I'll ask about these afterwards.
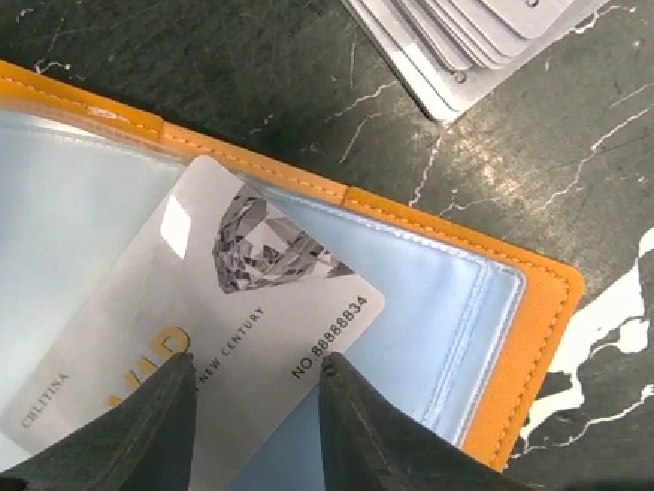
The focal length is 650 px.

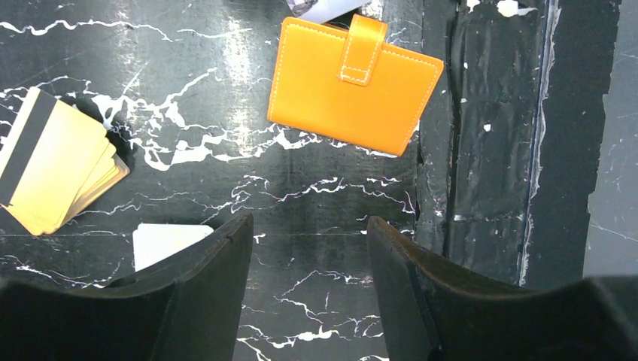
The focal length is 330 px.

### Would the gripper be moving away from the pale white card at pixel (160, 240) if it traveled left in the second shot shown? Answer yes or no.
No

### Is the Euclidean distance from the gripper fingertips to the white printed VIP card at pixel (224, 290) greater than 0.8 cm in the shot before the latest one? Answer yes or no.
Yes

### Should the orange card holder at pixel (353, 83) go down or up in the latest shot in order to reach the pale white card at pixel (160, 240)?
Down

